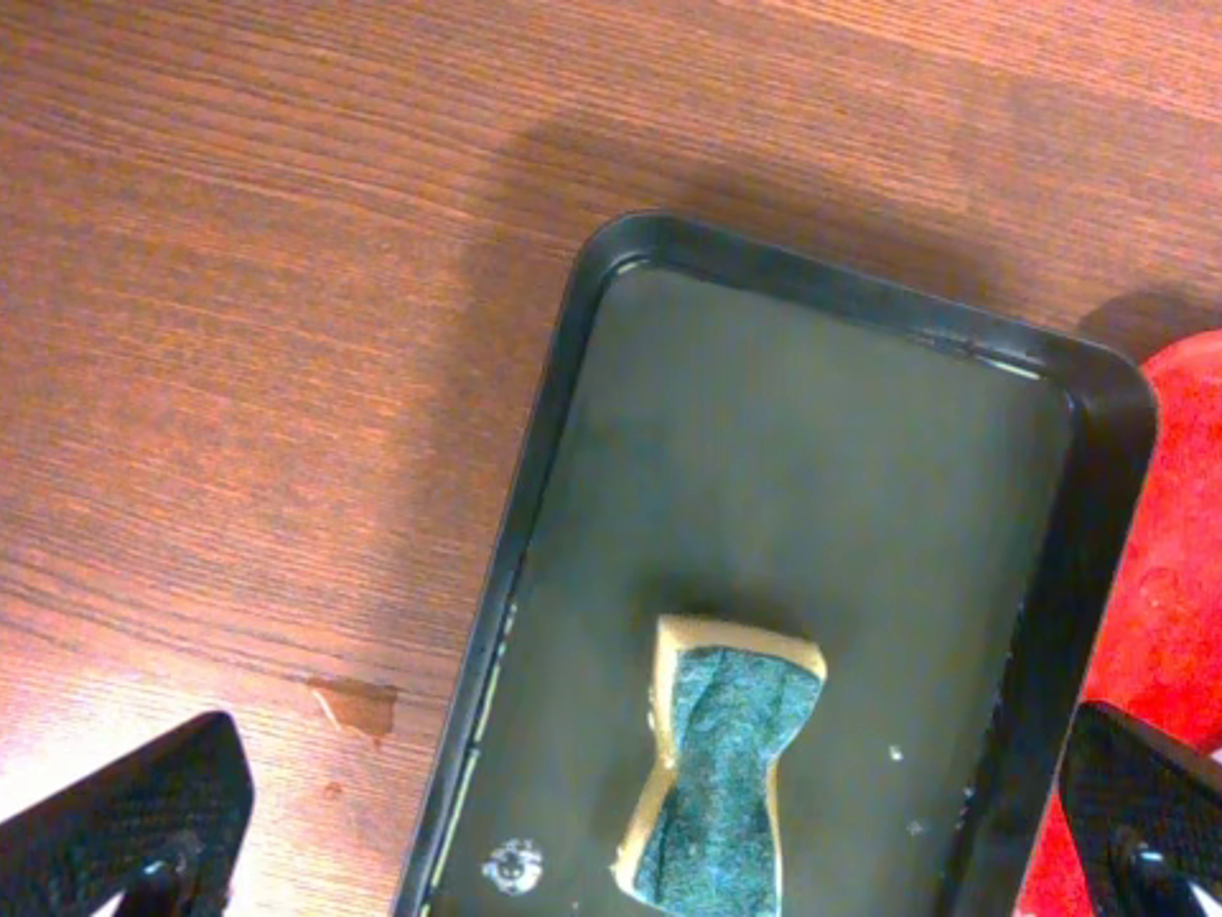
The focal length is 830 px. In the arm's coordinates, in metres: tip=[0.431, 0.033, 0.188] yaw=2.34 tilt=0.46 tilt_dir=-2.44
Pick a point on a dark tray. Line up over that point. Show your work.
Dark tray: at (831, 467)
Going straight down, the gripper lands at: (640, 557)
Gap right in the picture ≈ 0.067 m
Gap up in the picture ≈ 0.031 m
Picture right, in the arm's axes = (cos(yaw), sin(yaw)) = (cos(2.34), sin(2.34)) = (-0.696, 0.718)
Picture up, in the arm's axes = (-sin(yaw), cos(yaw)) = (-0.718, -0.696)
Move = gap right × picture right + gap up × picture up = 0.067 × (-0.696, 0.718) + 0.031 × (-0.718, -0.696) = (-0.069, 0.027) m
Goal = tip + move = (0.431, 0.033) + (-0.069, 0.027) = (0.362, 0.060) m
Distance to move = √((-0.069)² + 0.027²) = 0.074 m
Already lined up (within 0.02 m)? 0.074 ≥ 0.02, so no
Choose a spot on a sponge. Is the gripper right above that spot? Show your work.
Sponge: at (742, 673)
Going straight down, the gripper lands at: (640, 557)
Gap right in the picture ≈ 0.032 m
Gap up in the picture ≈ -0.034 m
Picture right, in the arm's axes = (cos(yaw), sin(yaw)) = (cos(2.34), sin(2.34)) = (-0.696, 0.718)
Picture up, in the arm's axes = (-sin(yaw), cos(yaw)) = (-0.718, -0.696)
Move = gap right × picture right + gap up × picture up = 0.032 × (-0.696, 0.718) + (-0.034) × (-0.718, -0.696) = (0.002, 0.047) m
Goal = tip + move = (0.431, 0.033) + (0.002, 0.047) = (0.433, 0.080) m
Distance to move = √(0.002² + 0.047²) = 0.047 m
Lined up (within 0.02 m)? 0.047 ≥ 0.02, so no
